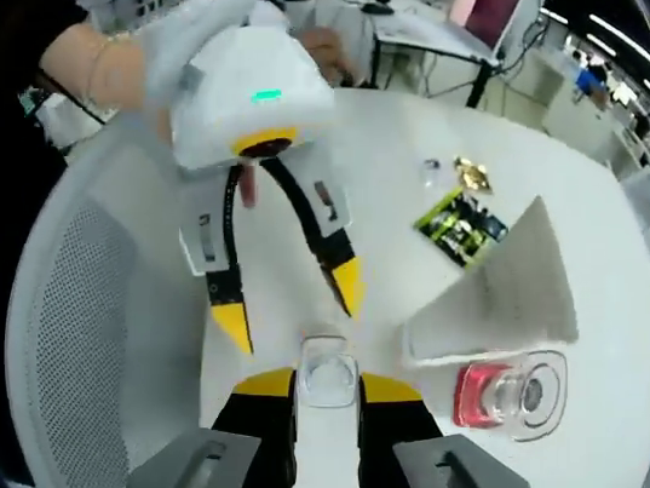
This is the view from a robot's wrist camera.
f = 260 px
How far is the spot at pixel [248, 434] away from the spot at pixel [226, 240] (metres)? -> 0.111 meters.
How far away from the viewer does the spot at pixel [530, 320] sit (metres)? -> 0.074 meters.
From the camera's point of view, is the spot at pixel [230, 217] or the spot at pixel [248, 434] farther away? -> The spot at pixel [230, 217].
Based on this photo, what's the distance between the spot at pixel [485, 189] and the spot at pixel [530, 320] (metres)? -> 0.321 meters.
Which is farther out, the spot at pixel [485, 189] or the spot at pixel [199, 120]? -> The spot at pixel [485, 189].
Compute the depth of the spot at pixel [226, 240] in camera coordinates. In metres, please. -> 0.144 meters.
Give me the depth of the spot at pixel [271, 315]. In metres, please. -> 0.239 meters.
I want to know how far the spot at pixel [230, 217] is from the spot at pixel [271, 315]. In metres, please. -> 0.128 meters.
